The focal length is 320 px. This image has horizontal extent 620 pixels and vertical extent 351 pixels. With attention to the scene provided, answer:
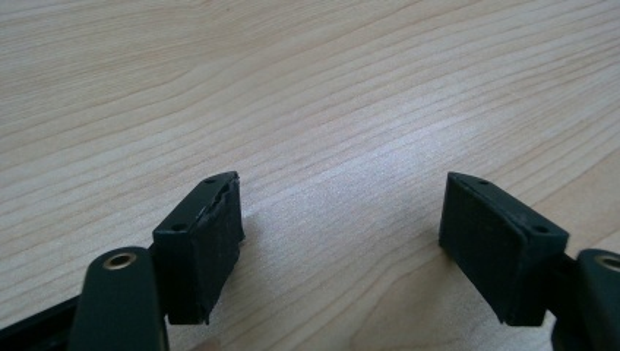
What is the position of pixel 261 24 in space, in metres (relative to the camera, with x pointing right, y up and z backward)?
(-0.025, 0.078, -0.162)

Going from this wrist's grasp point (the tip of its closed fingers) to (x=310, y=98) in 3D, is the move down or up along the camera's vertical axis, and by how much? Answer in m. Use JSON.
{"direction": "up", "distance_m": 0.041}

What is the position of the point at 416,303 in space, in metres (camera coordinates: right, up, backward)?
(0.032, -0.039, -0.096)

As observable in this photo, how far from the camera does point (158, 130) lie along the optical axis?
0.128 m

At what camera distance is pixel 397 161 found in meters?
0.121

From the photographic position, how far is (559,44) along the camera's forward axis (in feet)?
0.504

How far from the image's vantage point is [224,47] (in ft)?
0.502

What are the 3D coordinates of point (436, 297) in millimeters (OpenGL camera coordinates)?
(39, -37, -97)

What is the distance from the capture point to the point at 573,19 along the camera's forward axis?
163 millimetres

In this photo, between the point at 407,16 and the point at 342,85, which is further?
the point at 407,16

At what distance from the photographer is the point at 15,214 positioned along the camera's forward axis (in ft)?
0.364

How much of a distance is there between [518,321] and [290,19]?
0.516 feet

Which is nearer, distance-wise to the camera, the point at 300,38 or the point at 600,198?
the point at 600,198

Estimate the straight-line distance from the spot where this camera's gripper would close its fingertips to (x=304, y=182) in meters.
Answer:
0.013

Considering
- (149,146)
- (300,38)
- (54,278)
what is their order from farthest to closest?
(300,38) > (149,146) > (54,278)

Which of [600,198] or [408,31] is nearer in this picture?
[600,198]

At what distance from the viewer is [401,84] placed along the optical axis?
14.1 centimetres

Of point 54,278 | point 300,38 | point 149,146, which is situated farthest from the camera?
point 300,38

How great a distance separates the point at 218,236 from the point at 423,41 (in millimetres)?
136

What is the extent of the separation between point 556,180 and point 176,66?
0.541 feet

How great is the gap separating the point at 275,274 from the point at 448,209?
0.055 meters

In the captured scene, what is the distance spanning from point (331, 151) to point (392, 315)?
0.200ft

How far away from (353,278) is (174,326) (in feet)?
0.175

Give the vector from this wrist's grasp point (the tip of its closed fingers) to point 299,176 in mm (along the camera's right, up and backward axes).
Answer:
(-14, 7, -4)

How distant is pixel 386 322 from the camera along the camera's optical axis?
94 millimetres

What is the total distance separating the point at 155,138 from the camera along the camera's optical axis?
0.127 m

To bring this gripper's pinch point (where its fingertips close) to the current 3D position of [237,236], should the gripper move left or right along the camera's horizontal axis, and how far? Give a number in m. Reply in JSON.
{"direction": "left", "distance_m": 0.031}
